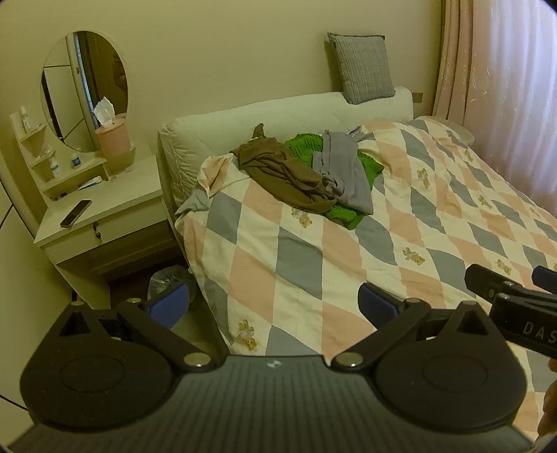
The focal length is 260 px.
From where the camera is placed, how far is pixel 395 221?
76.3cm

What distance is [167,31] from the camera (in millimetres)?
757

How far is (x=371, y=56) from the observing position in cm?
111.9

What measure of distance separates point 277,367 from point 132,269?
155.0 centimetres

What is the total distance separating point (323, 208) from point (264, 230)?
0.562 ft

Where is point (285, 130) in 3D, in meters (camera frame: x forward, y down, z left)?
(1.054, -0.364, -0.045)

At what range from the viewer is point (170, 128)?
3.085 ft

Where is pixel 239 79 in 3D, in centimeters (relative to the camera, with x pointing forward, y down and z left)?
(102.6, -61.1, 15.6)

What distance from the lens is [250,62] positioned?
3.285 ft

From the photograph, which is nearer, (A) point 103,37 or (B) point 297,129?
(A) point 103,37

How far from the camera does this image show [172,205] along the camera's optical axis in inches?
45.84

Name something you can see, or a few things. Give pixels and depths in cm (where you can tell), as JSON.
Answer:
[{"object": "brown garment", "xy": [285, 177], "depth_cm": 77.2}, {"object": "dressing table", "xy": [101, 216], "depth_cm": 74.5}, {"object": "grey garment", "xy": [343, 174], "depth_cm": 77.6}, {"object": "bin", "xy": [167, 278]}]

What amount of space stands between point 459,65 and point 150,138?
2088 mm

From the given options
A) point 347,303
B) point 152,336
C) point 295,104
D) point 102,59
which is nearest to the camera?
point 152,336

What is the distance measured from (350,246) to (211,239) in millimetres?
391

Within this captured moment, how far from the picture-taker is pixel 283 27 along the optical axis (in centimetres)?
95.6

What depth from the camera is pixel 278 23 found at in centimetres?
93.5

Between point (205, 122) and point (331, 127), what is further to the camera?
point (331, 127)
